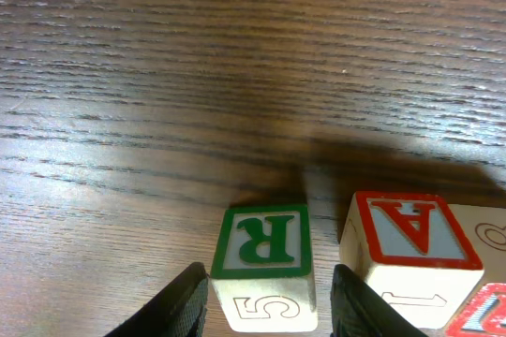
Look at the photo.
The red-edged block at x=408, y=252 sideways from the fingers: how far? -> right: 3.7 cm
